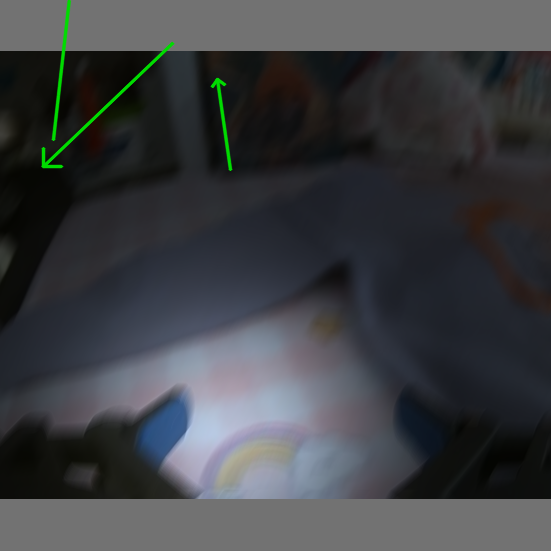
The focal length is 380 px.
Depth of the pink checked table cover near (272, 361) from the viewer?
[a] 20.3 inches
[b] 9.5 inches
b

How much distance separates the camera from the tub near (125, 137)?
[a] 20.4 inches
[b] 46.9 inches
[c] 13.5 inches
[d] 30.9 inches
a

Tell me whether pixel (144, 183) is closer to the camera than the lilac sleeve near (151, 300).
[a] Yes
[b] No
b

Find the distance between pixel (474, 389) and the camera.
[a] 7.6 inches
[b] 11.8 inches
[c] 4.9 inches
a

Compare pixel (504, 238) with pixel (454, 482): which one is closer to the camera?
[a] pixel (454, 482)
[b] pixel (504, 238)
a

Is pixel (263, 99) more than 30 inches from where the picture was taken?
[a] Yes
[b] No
b

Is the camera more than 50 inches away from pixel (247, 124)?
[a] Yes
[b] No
b

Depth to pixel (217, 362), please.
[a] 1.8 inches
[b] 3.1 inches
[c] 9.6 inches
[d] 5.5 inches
c

